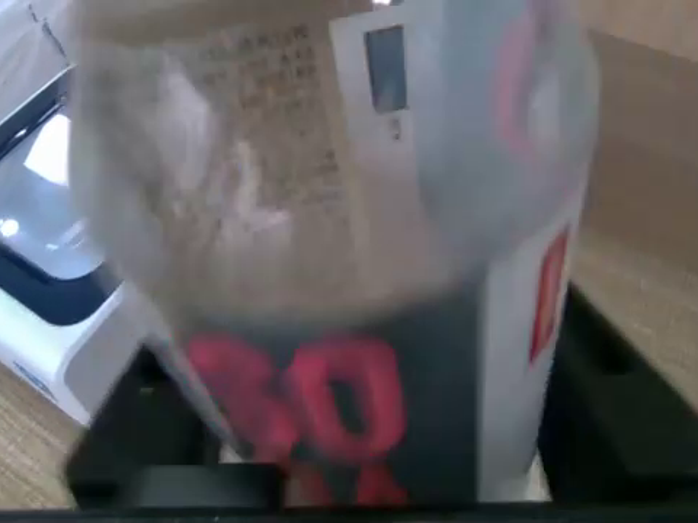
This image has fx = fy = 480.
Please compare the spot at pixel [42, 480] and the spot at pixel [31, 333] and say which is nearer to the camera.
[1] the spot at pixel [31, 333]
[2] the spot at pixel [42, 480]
[1] the spot at pixel [31, 333]
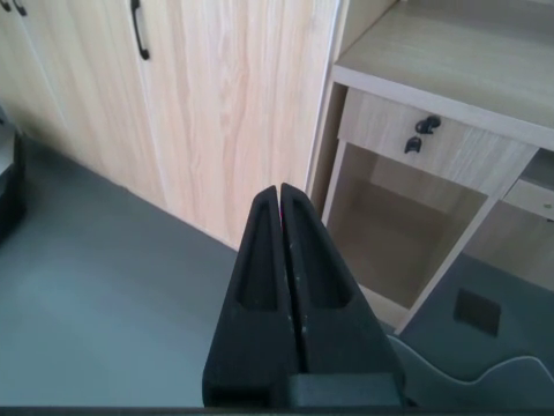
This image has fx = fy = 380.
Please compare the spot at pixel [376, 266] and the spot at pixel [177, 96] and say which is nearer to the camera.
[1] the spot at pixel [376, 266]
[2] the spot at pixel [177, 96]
[2] the spot at pixel [177, 96]
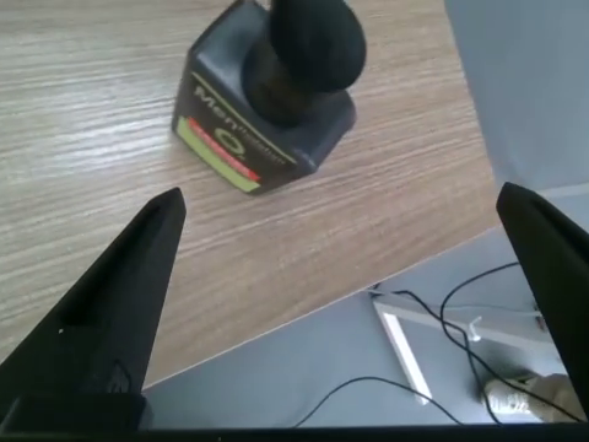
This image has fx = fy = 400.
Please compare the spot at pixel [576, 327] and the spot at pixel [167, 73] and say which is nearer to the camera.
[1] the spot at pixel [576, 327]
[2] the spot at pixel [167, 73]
[1] the spot at pixel [576, 327]
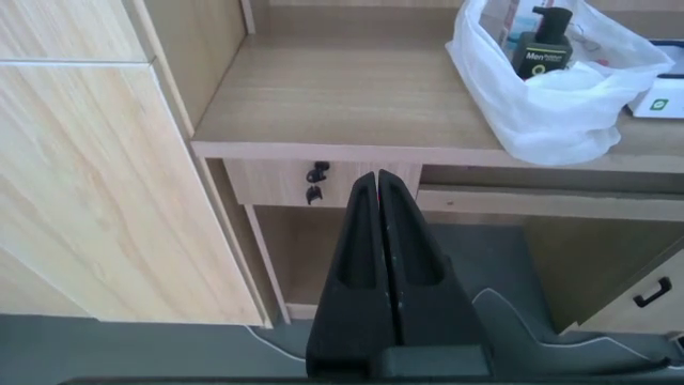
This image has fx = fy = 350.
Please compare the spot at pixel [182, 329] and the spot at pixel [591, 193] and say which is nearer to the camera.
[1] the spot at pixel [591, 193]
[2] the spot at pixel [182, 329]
[1] the spot at pixel [591, 193]
